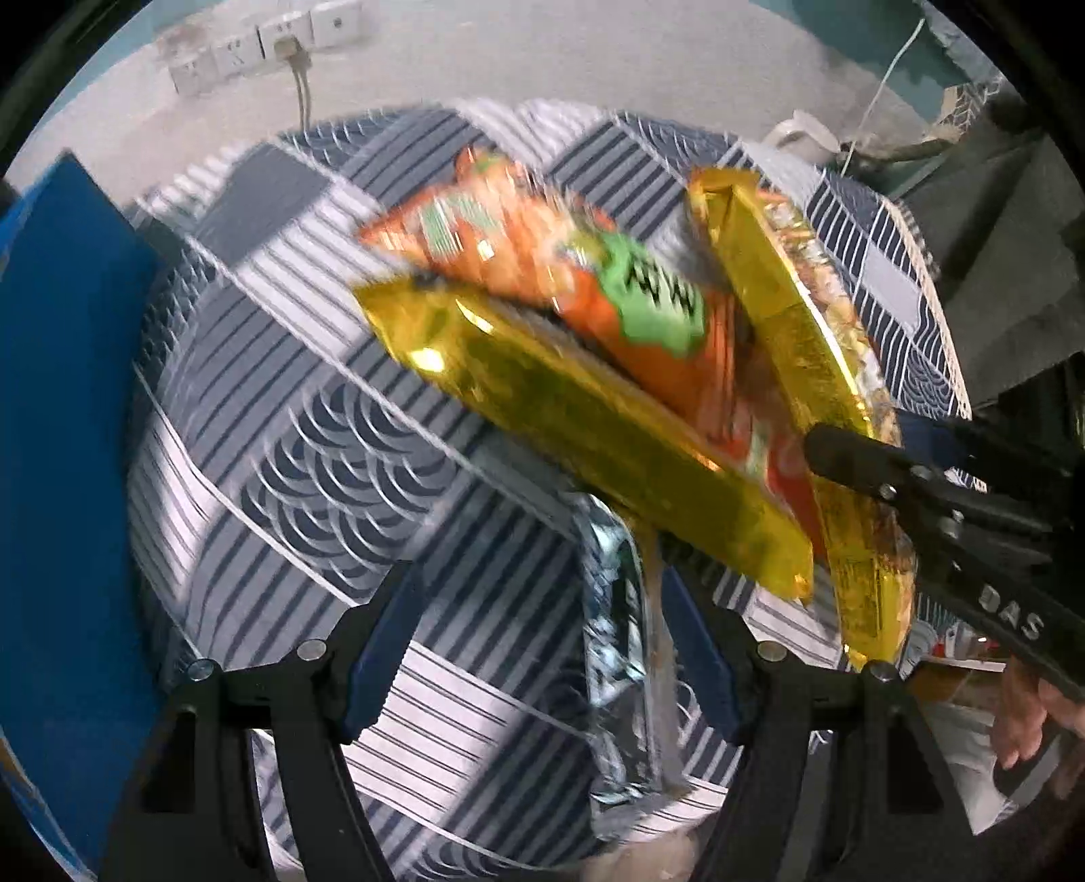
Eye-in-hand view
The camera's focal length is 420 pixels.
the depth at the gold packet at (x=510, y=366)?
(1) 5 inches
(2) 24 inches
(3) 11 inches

1

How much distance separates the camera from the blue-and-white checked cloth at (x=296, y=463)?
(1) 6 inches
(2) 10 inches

1

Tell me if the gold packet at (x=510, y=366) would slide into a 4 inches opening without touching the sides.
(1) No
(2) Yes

2

